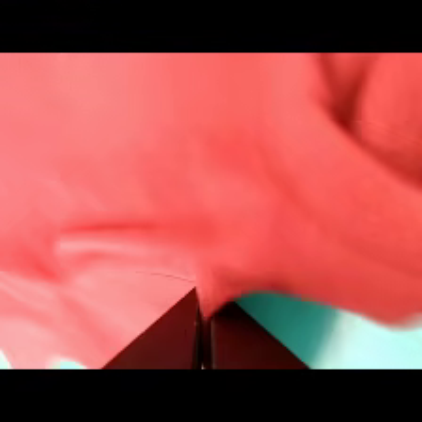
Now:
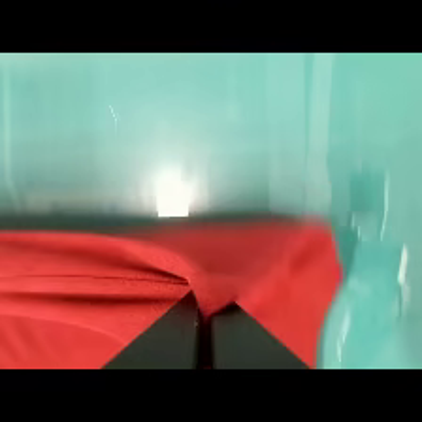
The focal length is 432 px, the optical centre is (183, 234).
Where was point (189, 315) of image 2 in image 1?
on the gripper
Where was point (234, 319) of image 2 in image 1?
on the gripper
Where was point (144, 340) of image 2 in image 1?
on the gripper
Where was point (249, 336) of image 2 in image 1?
on the gripper
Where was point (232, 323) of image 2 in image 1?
on the gripper
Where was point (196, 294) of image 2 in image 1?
on the gripper
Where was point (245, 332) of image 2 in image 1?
on the gripper
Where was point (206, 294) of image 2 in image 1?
on the gripper
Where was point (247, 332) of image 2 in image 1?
on the gripper
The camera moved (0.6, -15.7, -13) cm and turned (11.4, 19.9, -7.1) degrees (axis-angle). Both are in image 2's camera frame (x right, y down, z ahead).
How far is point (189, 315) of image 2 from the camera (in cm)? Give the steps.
Match in image 1: it moves with the camera, so can't triangulate
Depth by eye: about 13.6 cm
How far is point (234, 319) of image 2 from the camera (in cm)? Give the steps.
Match in image 1: it moves with the camera, so can't triangulate
Depth by eye: about 13.2 cm
